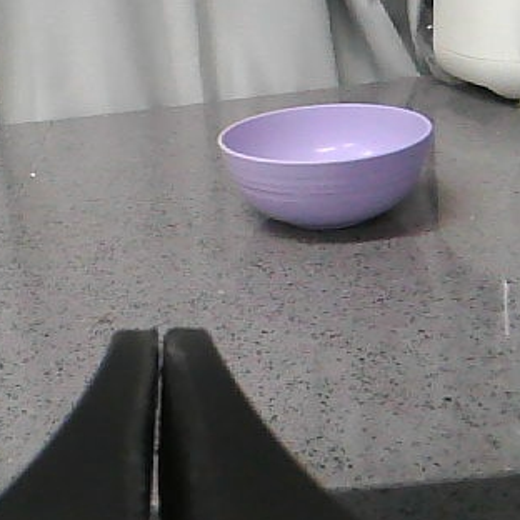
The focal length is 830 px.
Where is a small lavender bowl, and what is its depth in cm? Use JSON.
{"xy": [320, 167], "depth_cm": 47.4}
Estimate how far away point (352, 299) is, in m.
0.44
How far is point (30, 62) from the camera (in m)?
0.88
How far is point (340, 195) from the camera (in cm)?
48.5
